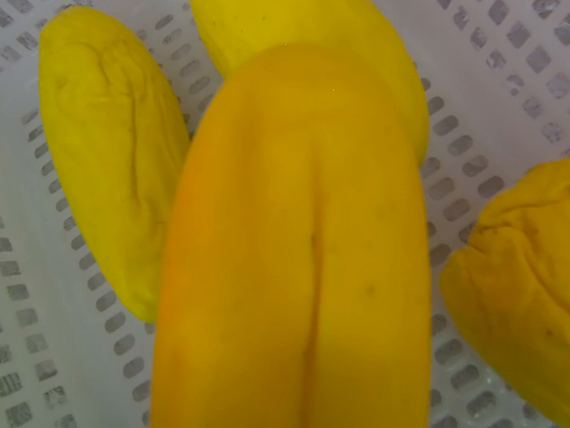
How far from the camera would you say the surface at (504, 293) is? roughly 0.102 m
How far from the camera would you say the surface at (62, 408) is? roughly 0.154 m
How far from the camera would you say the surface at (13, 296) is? roughly 0.161 m
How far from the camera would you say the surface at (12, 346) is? roughly 0.151 m
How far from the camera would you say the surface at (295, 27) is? roughly 0.118 m
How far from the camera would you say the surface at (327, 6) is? roughly 0.119 m
